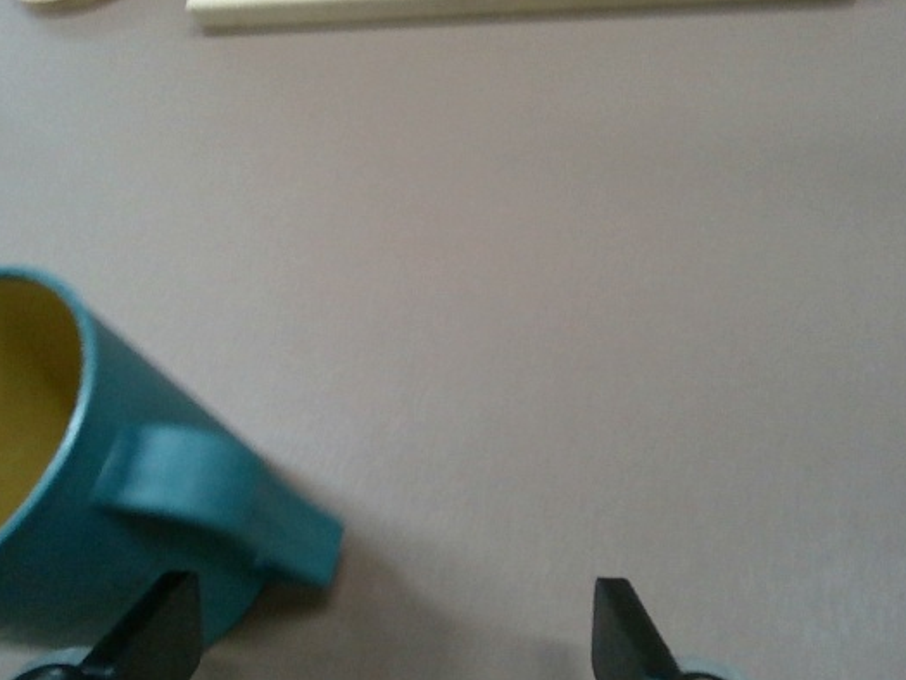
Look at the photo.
For a straight-on approach to the dark teal cup, shift the end effector 6.1 centimeters to the left and 4.4 centimeters up.
